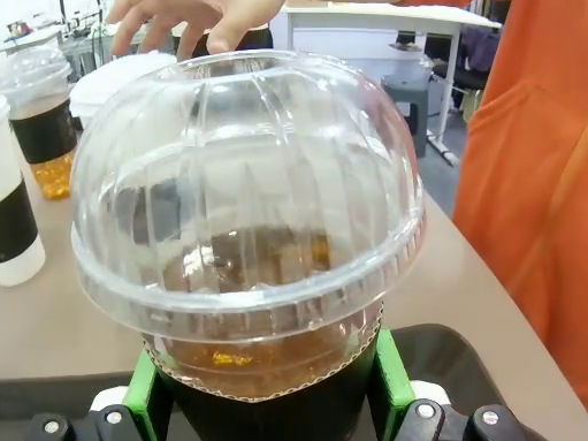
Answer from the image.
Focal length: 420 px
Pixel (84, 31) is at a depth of 212.9 centimeters.
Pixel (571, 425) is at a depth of 21.9 centimeters.
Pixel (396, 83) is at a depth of 229.9 centimeters.
